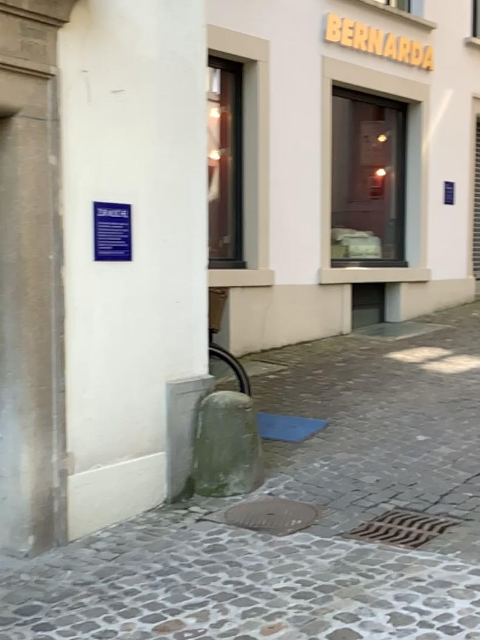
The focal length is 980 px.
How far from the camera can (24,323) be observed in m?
4.32

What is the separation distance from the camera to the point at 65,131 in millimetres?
4468

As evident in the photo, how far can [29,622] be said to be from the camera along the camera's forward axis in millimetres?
3548

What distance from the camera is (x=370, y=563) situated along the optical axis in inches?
159

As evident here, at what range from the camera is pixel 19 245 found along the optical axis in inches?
168

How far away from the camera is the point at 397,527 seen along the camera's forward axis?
4488mm

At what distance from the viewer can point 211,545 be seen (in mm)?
4431

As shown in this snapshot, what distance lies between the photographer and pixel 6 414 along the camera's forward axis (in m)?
4.33
